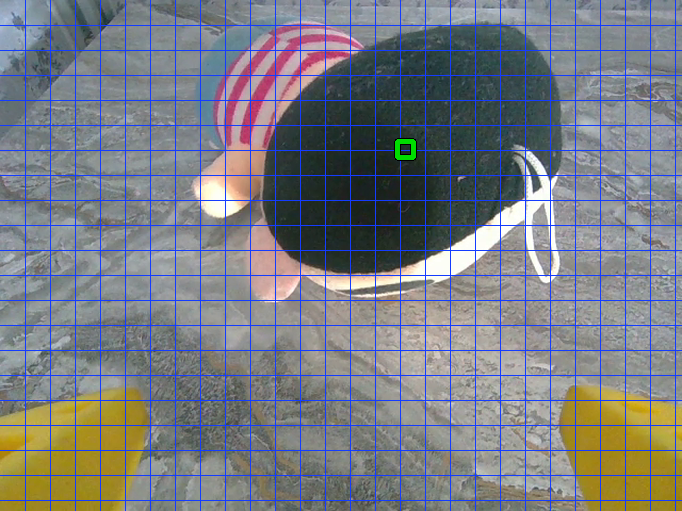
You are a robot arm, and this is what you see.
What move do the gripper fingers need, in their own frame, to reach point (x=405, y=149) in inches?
1 inch to the right, then 2 inches up, then 2 inches forward
